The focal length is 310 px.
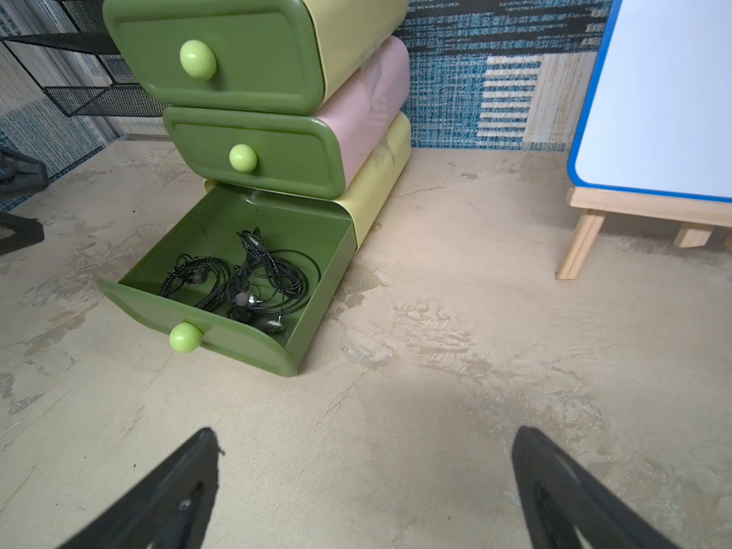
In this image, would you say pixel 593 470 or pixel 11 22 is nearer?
pixel 593 470

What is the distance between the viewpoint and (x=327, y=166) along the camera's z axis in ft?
0.88

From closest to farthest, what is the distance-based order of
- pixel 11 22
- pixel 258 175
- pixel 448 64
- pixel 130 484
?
pixel 130 484
pixel 258 175
pixel 448 64
pixel 11 22

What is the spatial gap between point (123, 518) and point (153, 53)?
0.32 m

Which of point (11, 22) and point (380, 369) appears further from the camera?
point (11, 22)

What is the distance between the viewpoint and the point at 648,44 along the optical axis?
0.21 m

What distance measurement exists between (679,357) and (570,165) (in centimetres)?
16.6

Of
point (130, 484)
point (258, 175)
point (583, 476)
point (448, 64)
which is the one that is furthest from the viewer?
point (448, 64)

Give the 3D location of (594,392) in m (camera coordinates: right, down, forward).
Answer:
(0.175, 0.084, 0.235)

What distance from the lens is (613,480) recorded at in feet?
0.66

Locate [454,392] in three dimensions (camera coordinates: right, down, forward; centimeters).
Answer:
(7.1, 8.8, 24.7)

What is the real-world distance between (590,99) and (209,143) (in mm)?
336

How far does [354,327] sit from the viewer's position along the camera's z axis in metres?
0.30

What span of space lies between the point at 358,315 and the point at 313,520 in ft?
0.51

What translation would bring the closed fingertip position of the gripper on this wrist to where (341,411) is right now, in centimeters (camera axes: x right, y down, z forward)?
(-2.1, 5.2, 15.3)

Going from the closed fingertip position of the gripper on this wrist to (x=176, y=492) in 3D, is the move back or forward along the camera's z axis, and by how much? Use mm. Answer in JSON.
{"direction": "back", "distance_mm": 21}

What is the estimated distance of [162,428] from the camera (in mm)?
256

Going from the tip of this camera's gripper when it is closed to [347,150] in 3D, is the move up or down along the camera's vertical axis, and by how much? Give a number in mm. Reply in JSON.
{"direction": "up", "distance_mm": 151}

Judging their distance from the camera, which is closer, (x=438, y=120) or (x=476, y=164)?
(x=476, y=164)

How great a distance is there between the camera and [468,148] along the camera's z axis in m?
0.51

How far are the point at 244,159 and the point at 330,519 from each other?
10.94 inches

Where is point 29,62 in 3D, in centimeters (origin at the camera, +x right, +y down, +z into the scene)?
(-60.4, -35.5, 55.0)

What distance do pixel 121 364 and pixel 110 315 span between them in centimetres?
7.4

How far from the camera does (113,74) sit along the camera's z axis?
1.997ft

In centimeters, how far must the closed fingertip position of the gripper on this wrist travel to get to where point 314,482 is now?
15.6

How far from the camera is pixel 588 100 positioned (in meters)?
0.23

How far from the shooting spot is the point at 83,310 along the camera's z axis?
355mm
